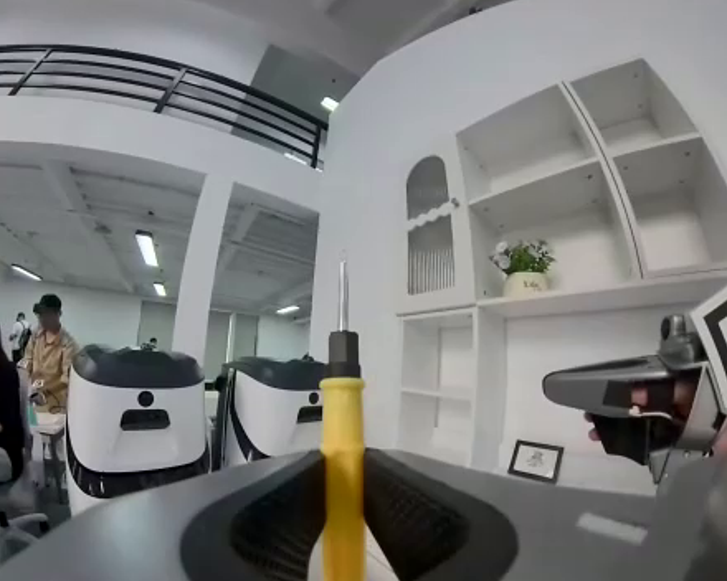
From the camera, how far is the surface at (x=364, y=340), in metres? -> Estimated at 1.392 m.
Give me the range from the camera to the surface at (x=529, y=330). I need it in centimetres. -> The camera is 75.3 cm from the surface at (x=529, y=330).
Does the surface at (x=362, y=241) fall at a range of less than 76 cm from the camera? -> No
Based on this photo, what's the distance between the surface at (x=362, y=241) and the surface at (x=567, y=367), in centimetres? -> Roughly 128.4 cm in a straight line.
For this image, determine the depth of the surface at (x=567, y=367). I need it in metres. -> 0.630 m or so.
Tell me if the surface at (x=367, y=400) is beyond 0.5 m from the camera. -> Yes
